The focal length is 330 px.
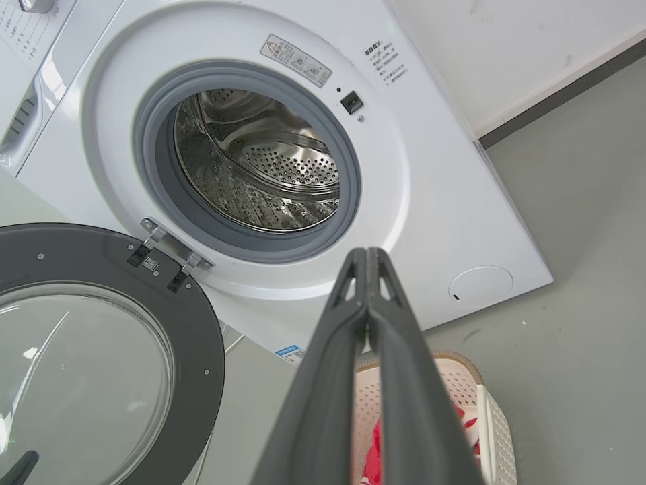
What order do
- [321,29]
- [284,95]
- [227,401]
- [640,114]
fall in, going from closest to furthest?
[321,29]
[284,95]
[640,114]
[227,401]

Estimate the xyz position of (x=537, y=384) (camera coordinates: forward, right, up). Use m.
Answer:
(0.498, 0.345, -0.231)

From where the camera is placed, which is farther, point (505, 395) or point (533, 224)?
point (533, 224)

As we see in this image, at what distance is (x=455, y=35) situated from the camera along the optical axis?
83.1cm

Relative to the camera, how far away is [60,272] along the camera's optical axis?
506 millimetres

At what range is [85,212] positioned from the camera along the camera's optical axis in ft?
1.957

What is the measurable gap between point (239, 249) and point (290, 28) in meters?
0.380

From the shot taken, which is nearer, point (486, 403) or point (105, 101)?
point (486, 403)

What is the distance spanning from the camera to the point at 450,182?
0.453 m

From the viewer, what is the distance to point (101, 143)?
527 mm

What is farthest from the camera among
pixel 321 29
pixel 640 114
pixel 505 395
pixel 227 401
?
pixel 227 401

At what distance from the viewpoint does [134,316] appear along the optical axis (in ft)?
1.803

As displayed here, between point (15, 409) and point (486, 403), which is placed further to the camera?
point (15, 409)

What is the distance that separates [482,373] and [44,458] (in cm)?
66.4

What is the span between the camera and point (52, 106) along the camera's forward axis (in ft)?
1.575

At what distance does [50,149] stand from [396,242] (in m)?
0.538

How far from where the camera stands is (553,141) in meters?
0.820

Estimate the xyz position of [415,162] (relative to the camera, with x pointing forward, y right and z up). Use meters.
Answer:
(0.440, 0.124, 0.109)

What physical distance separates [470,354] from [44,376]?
67.1 cm

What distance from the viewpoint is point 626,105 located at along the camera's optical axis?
2.357 feet

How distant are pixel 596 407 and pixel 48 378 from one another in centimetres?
75.7

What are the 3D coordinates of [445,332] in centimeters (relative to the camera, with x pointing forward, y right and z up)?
(68.6, 25.8, -19.2)

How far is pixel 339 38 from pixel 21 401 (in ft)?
1.950
